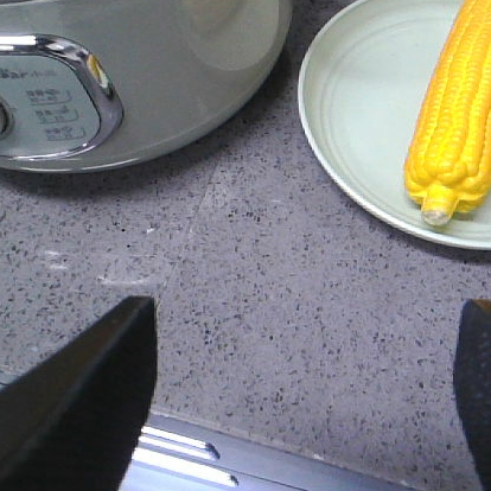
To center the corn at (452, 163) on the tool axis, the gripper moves 7.2 cm right and 2.0 cm down.
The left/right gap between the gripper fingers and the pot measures 9.6 cm left.
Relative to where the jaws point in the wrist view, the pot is 3.6 cm up.
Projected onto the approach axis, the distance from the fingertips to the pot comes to 15.1 cm.
